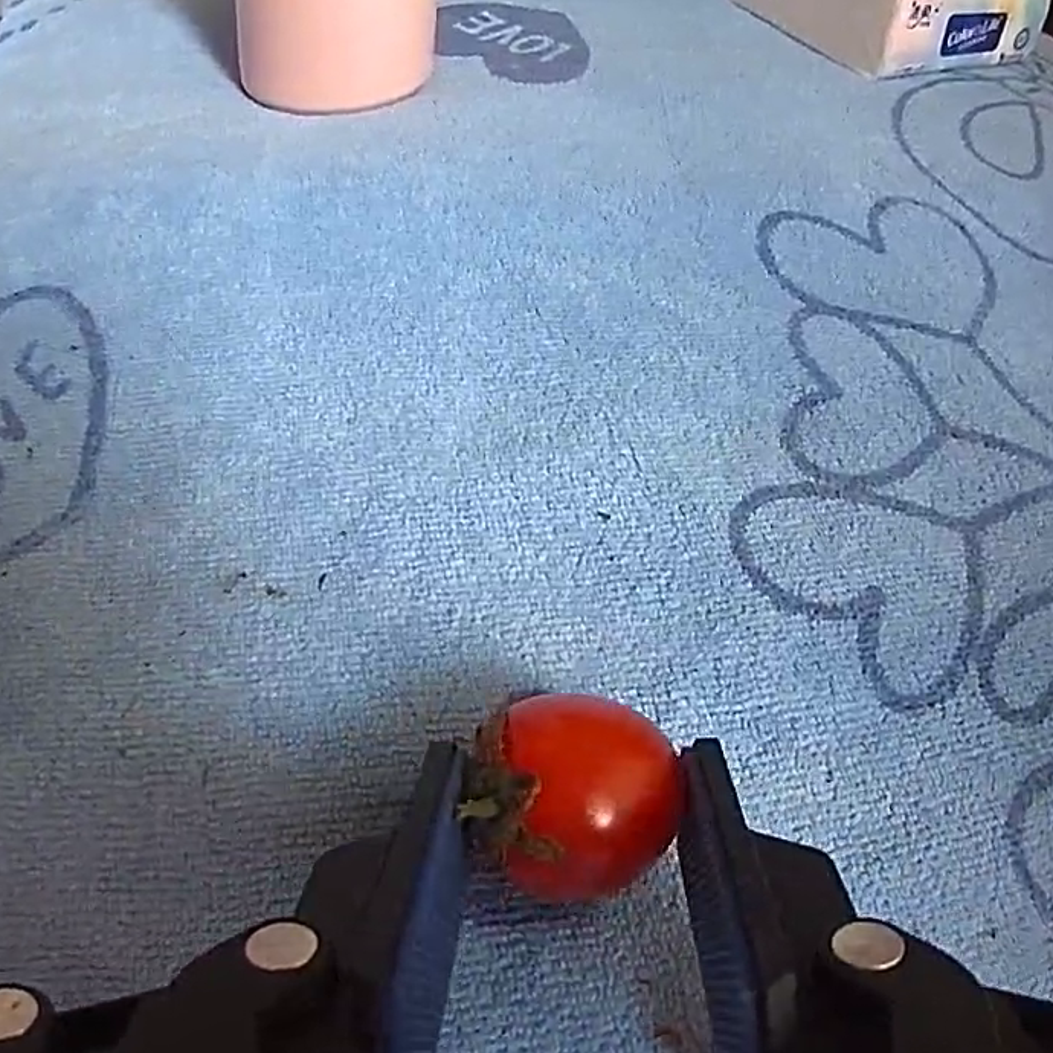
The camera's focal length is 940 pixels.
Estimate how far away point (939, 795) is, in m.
0.138
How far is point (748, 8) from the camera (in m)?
0.363
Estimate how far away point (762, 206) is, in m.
0.241
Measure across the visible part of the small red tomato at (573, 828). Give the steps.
Real span ≈ 2.6 cm
Opposite edges: (573, 695), (573, 904)
Apparent span = 904 - 695 = 209 px
